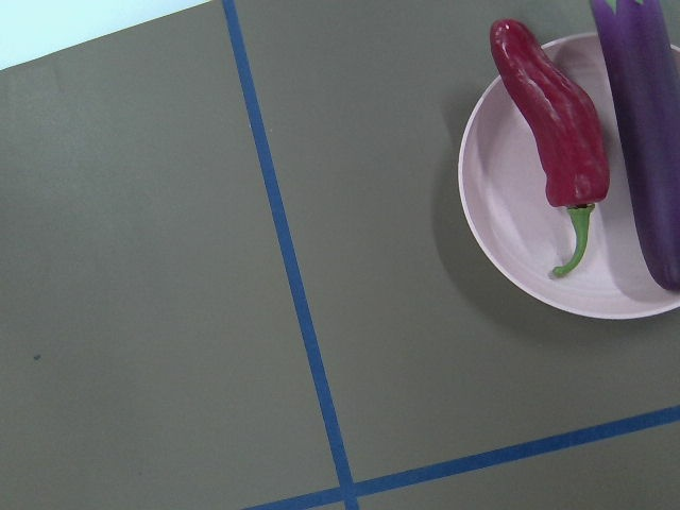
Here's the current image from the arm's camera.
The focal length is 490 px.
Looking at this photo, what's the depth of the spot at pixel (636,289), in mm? 343 mm
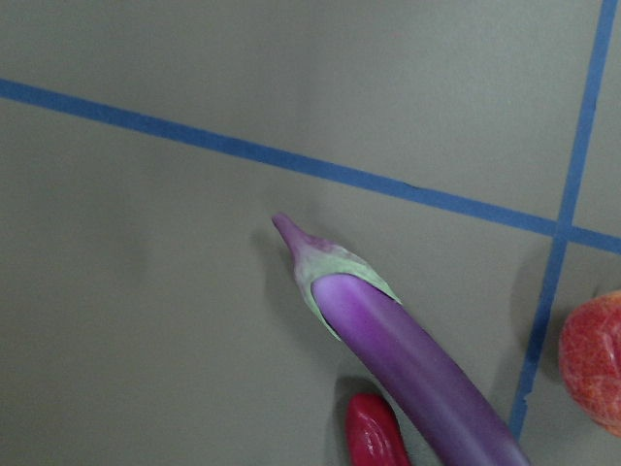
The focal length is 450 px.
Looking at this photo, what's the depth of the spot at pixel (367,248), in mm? 259 mm
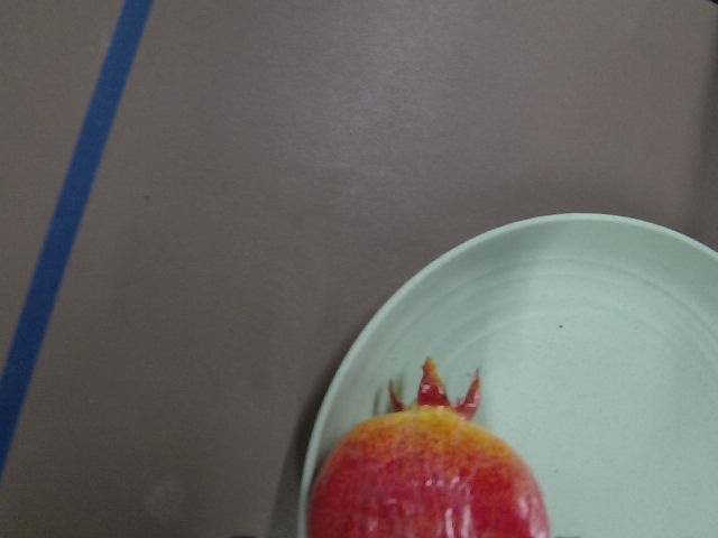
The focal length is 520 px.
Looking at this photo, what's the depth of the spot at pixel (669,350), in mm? 227 mm
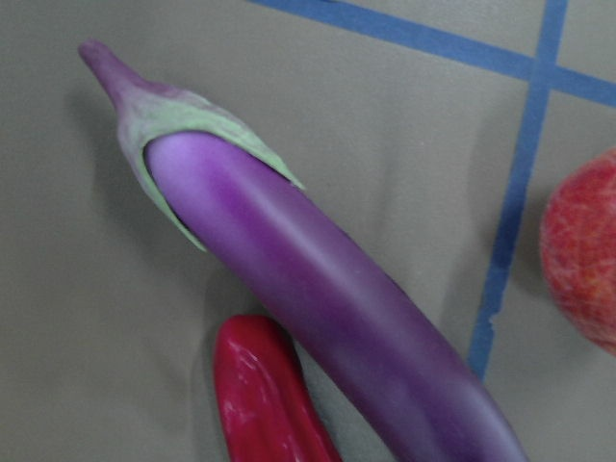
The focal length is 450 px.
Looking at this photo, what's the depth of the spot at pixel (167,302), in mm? 166 mm
